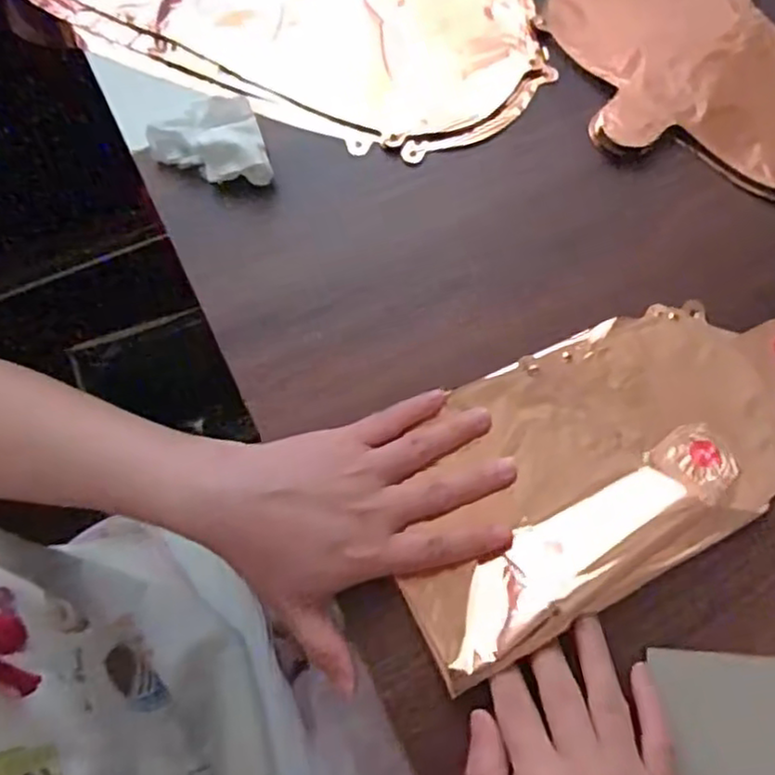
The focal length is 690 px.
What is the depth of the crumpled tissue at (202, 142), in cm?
43.0
